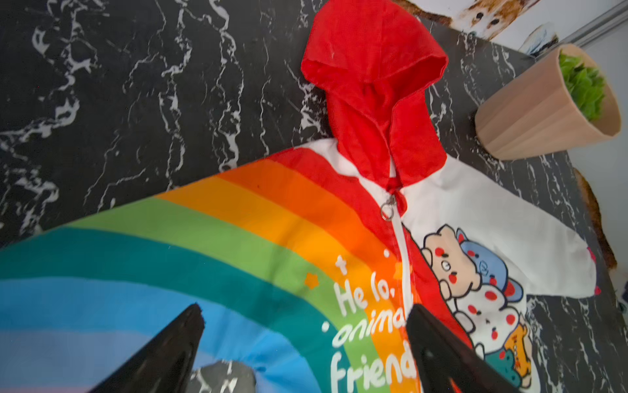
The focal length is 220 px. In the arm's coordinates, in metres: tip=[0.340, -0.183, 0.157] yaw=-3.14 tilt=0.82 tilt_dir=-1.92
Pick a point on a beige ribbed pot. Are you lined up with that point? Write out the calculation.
Beige ribbed pot: at (531, 121)
Where the gripper would land if lowered straight down: (261, 286)
Gap right in the image: about 0.354 m
Gap up in the image: about 0.198 m
Image right, in the arm's axes = (cos(yaw), sin(yaw)) = (cos(-3.14), sin(-3.14)) = (-1.000, -0.002)
Image up, in the arm's axes = (-sin(yaw), cos(yaw)) = (0.002, -1.000)
Move = gap right * image right + gap up * image up = 0.354 * (-1.000, -0.002) + 0.198 * (0.002, -1.000) = (-0.354, -0.199) m
Target = tip + move = (0.340, -0.183) + (-0.354, -0.199) = (-0.014, -0.382) m
Distance to move = sqrt((-0.354)^2 + (-0.199)^2) = 0.406 m
Lined up (within 0.02 m)? 0.406 >= 0.02, so no
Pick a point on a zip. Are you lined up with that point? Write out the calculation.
Zip: at (389, 210)
Where the gripper would land if lowered straight down: (261, 286)
Gap right in the image: about 0.156 m
Gap up in the image: about 0.081 m
Image right, in the arm's axes = (cos(yaw), sin(yaw)) = (cos(-3.14), sin(-3.14)) = (-1.000, -0.002)
Image up, in the arm's axes = (-sin(yaw), cos(yaw)) = (0.002, -1.000)
Move = gap right * image right + gap up * image up = 0.156 * (-1.000, -0.002) + 0.081 * (0.002, -1.000) = (-0.156, -0.081) m
Target = tip + move = (0.340, -0.183) + (-0.156, -0.081) = (0.184, -0.264) m
Distance to move = sqrt((-0.156)^2 + (-0.081)^2) = 0.176 m
Lined up (within 0.02 m)? 0.176 >= 0.02, so no
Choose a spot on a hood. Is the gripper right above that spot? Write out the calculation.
Hood: at (374, 59)
Where the gripper would land if lowered straight down: (261, 286)
Gap right in the image: about 0.131 m
Gap up in the image: about 0.270 m
Image right, in the arm's axes = (cos(yaw), sin(yaw)) = (cos(-3.14), sin(-3.14)) = (-1.000, -0.002)
Image up, in the arm's axes = (-sin(yaw), cos(yaw)) = (0.002, -1.000)
Move = gap right * image right + gap up * image up = 0.131 * (-1.000, -0.002) + 0.270 * (0.002, -1.000) = (-0.130, -0.270) m
Target = tip + move = (0.340, -0.183) + (-0.130, -0.270) = (0.210, -0.453) m
Distance to move = sqrt((-0.130)^2 + (-0.270)^2) = 0.300 m
Lined up (within 0.02 m)? 0.300 >= 0.02, so no
